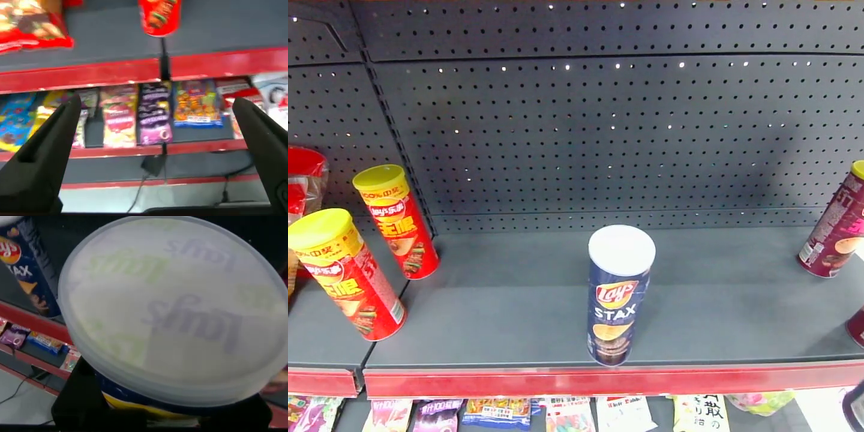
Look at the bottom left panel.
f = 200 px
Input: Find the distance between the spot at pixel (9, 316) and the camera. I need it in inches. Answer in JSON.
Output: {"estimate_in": 16.2}
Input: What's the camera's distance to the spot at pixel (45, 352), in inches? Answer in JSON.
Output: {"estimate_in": 30.8}
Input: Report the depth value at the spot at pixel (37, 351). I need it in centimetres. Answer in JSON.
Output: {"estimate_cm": 78.5}
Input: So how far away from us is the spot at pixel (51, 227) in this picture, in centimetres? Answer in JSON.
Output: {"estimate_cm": 57.8}
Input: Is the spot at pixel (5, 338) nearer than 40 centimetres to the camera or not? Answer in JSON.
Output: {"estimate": false}
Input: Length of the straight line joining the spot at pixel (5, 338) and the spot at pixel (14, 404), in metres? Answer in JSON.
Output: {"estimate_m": 0.525}
